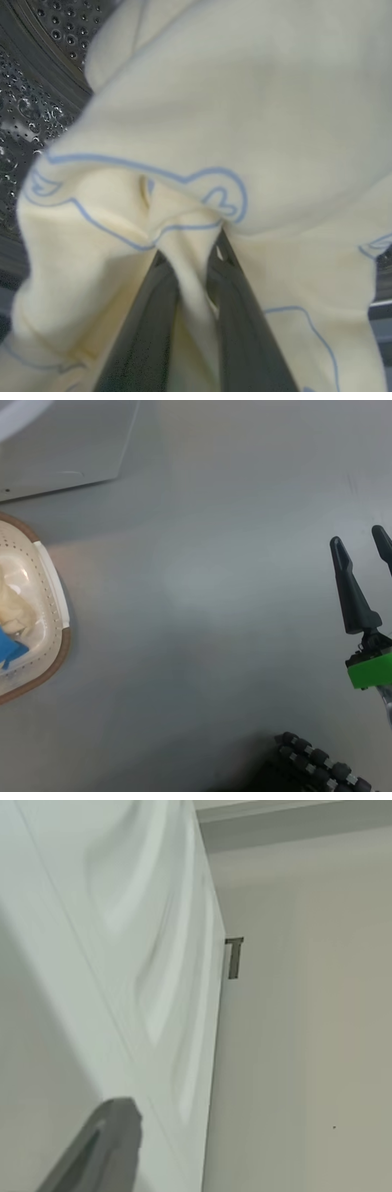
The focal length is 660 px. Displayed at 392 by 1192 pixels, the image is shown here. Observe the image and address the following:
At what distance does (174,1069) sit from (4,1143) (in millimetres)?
143

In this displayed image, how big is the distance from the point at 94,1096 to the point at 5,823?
150mm

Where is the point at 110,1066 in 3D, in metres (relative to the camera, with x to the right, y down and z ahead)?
(-0.048, 0.041, 0.383)

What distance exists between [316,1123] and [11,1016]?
0.335 meters

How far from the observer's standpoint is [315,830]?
0.971 metres

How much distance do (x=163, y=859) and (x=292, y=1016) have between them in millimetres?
235

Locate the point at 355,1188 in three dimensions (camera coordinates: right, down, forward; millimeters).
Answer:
(131, 159, 524)

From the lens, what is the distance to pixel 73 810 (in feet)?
1.239

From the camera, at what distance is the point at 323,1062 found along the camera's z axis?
63.6 cm

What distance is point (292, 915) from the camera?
2.706 feet

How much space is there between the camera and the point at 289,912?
2.724ft

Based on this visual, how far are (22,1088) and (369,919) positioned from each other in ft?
1.759

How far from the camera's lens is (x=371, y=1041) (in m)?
0.640

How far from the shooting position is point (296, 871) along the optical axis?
0.898 metres

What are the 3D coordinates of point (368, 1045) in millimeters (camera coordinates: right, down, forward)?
(172, 49, 638)

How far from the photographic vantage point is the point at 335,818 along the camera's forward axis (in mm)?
980

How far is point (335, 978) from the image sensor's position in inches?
28.44
